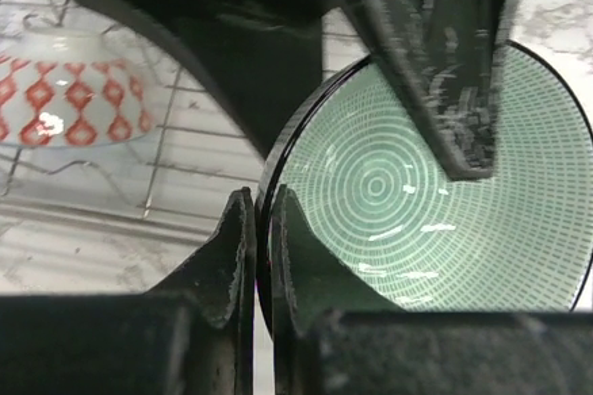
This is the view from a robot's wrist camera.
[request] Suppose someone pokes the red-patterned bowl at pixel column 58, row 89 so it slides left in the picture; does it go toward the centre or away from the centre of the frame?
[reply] Away from the centre
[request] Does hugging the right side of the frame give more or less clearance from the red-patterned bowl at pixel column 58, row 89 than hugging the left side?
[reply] More
